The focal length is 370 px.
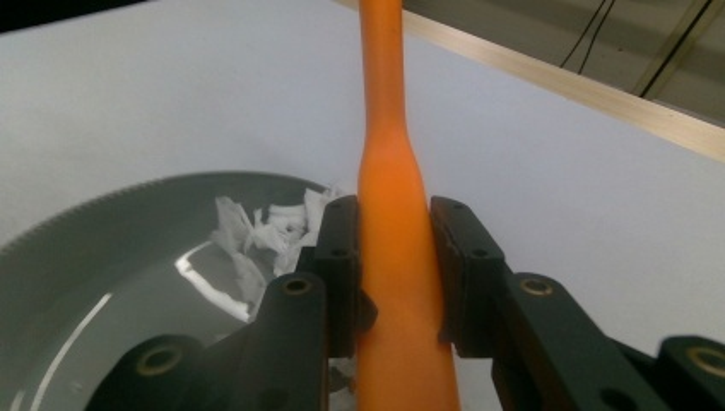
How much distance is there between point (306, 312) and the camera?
6.3 cm

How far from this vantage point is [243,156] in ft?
0.753

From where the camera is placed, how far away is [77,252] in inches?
6.50

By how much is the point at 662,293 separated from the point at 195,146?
0.270 meters

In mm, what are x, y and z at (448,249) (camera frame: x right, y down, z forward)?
(20, 10, 86)

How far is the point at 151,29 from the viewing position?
0.340m

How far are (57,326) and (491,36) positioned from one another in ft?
4.864

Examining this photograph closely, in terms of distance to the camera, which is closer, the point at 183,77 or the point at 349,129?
the point at 349,129

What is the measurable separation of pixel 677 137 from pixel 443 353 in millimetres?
354

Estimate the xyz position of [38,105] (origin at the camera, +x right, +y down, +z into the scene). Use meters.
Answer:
(-0.220, -0.067, 0.251)

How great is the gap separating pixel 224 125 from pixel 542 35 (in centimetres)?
129.9

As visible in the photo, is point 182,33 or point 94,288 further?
point 182,33

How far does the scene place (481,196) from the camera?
22.0 cm

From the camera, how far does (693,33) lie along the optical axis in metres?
1.038

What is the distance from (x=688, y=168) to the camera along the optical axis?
251 mm

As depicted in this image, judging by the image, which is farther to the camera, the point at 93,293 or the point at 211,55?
the point at 211,55

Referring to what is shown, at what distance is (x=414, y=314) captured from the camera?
0.276 feet
